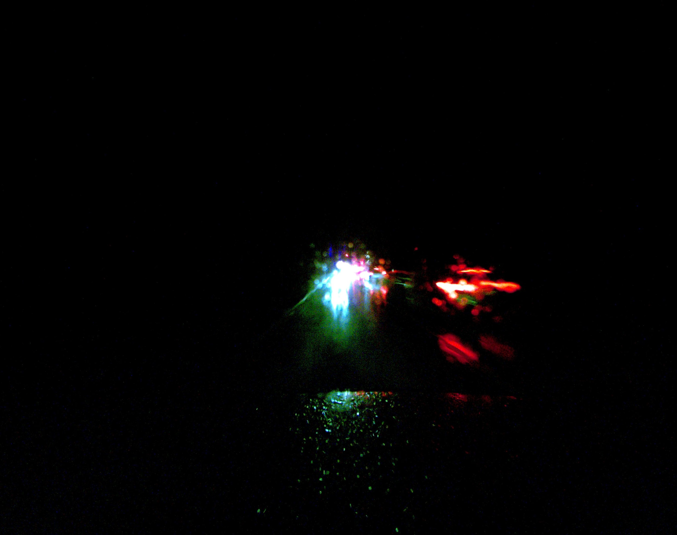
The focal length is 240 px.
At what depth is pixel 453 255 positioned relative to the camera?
178 feet

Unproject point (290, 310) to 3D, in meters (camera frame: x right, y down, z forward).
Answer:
(-1.87, 1.53, 9.01)

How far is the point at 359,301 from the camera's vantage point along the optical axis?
10.8 m

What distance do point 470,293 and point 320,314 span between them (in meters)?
4.76

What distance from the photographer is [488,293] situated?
18.6ft

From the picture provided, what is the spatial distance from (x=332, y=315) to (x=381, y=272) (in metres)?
15.3

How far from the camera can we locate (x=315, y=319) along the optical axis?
7.86 m

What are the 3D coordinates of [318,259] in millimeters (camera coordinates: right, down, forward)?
(-4948, -2433, 55821)

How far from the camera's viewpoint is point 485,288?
19.3ft

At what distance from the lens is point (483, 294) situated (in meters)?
5.76

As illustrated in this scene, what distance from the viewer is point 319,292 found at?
52.8 ft

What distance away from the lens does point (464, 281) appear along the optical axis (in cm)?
604

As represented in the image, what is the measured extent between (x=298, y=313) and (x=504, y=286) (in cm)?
646

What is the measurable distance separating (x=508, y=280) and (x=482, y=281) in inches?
20.9

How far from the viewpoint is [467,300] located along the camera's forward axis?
5.86 meters

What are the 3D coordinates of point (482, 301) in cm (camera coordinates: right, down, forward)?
(353, 77, 588)

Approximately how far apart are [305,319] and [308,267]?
30.9 m
